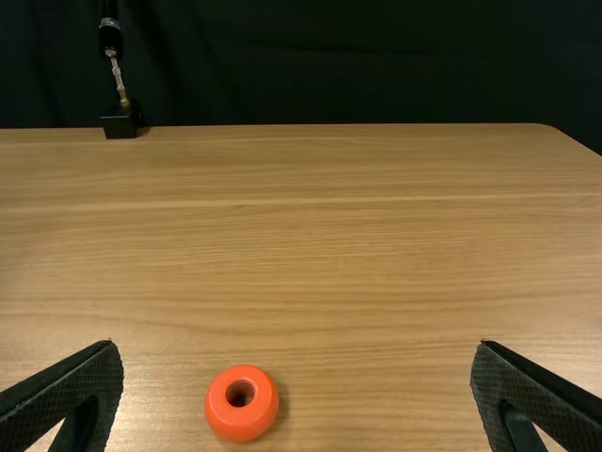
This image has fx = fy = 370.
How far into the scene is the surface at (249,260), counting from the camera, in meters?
0.337 meters

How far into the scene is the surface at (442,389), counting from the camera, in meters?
0.238 meters

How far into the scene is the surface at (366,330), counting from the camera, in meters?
0.275 meters

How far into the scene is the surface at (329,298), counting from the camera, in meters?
0.301 meters

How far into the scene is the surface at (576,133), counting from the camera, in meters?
0.698 meters

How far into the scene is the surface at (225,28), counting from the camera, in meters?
0.622 meters

